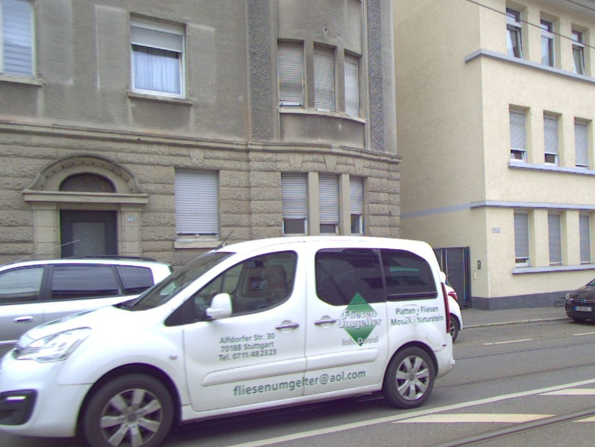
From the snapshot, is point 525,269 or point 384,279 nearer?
point 384,279

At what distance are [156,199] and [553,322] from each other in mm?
10255

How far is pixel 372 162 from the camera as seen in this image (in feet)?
46.0

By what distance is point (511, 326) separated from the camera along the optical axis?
460 inches

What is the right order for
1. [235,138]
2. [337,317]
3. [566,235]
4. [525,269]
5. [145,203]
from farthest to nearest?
1. [566,235]
2. [525,269]
3. [235,138]
4. [145,203]
5. [337,317]

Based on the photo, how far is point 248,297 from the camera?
453 centimetres

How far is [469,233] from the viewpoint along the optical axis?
15.9m

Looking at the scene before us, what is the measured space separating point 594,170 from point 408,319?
1629 cm

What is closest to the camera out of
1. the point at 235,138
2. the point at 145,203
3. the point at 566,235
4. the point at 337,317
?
the point at 337,317

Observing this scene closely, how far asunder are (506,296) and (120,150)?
1191 centimetres

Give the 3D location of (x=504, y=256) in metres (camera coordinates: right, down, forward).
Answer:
(6.69, 1.00, 15.67)

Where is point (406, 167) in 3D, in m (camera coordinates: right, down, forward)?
(4.16, -2.06, 18.94)

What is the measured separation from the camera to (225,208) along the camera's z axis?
12.4 meters

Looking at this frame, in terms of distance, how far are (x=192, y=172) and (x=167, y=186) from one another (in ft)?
2.49

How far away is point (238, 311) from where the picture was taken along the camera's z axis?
14.6 feet

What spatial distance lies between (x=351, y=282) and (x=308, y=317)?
569 millimetres

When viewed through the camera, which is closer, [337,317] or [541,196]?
[337,317]

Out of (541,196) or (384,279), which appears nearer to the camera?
(384,279)

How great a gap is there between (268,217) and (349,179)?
2610 millimetres

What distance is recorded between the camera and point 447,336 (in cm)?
558

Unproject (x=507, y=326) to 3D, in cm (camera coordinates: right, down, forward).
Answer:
(507, 238, 1164)

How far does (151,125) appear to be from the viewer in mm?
11820

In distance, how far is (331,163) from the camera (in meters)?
13.1
